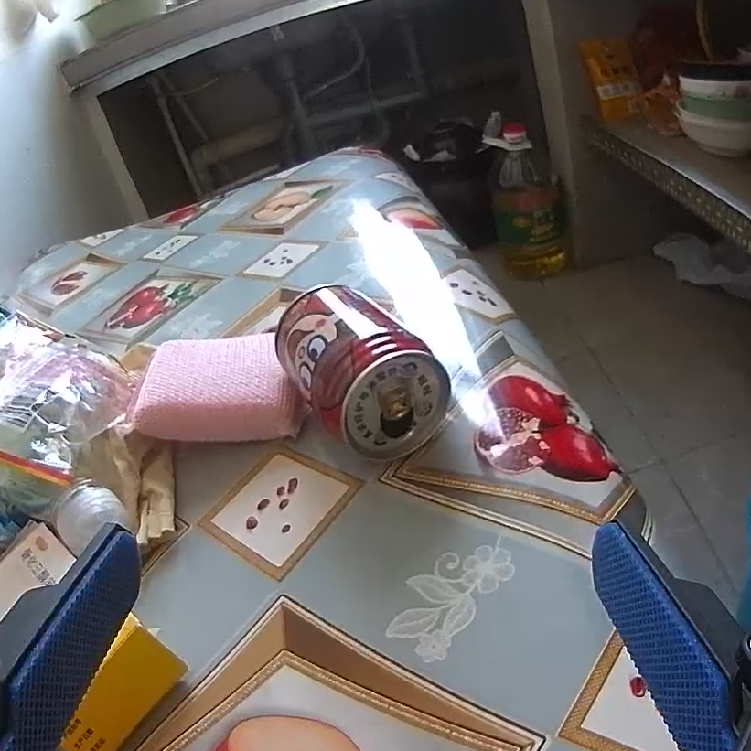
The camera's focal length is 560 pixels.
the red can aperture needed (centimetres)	6
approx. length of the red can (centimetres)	10
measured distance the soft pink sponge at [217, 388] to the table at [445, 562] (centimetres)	17
